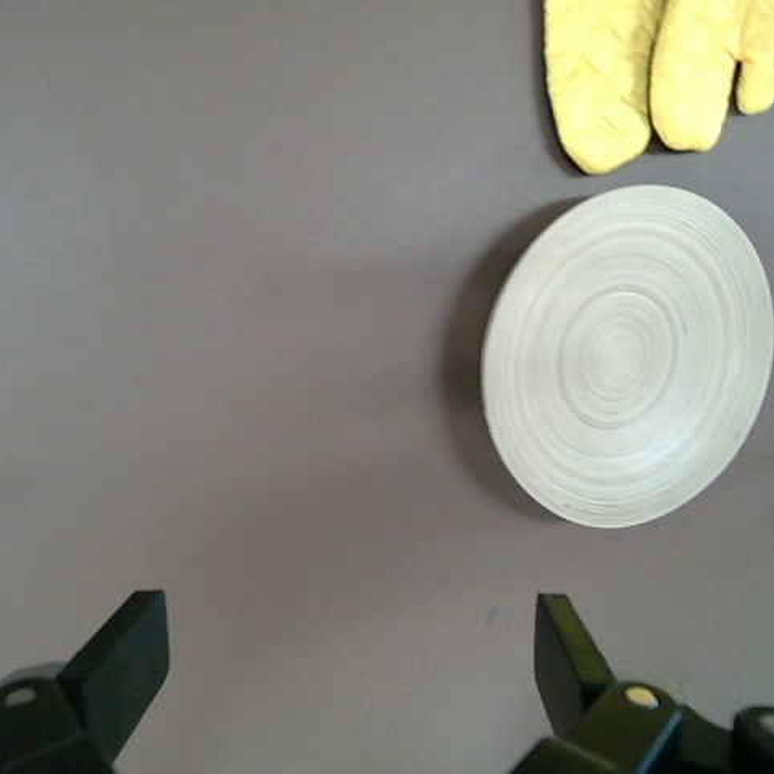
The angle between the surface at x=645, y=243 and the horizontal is 18 deg.
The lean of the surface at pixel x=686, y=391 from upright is 71 deg.
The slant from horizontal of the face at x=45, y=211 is 0 deg.
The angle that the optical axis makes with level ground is 69 deg.
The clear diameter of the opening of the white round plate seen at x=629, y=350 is 27.8 centimetres.
